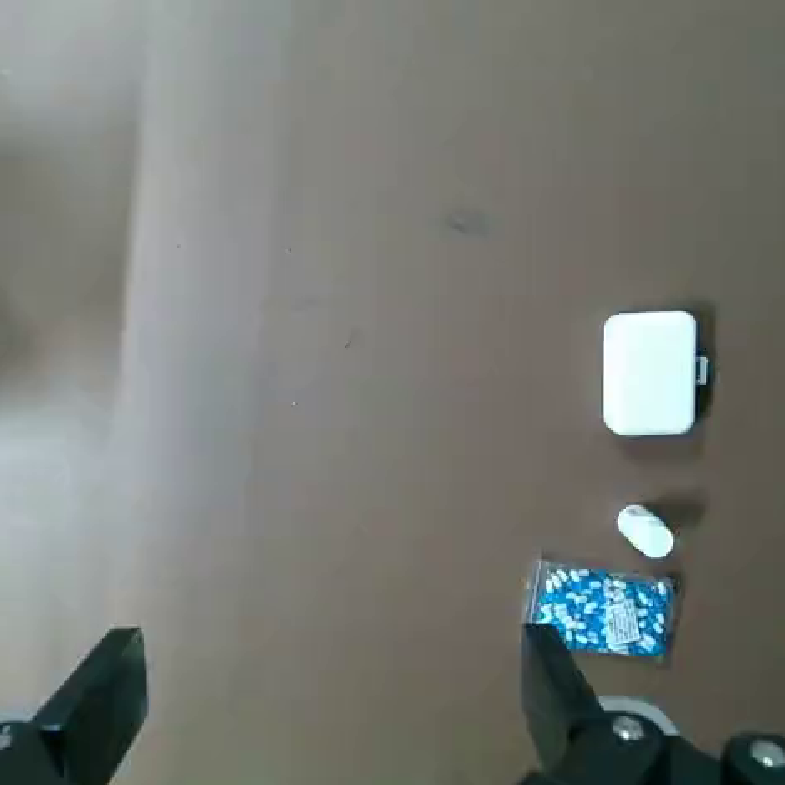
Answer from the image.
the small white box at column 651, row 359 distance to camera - 22.1 inches
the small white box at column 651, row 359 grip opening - 3.1 inches
